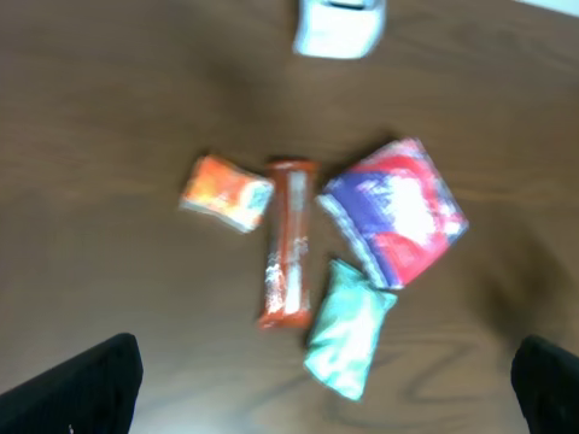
Question: Tell me if the point at <466, 252> is farther away than the point at <100, 68>.
(A) Yes
(B) No
Answer: (A) Yes

Question: Tell me if the point at <319, 156> is farther away than the point at <135, 265>.
(A) Yes
(B) No
Answer: (A) Yes

Question: Tell me if the point at <545, 353> is farther away than the point at <270, 134>.
(A) Yes
(B) No
Answer: (B) No

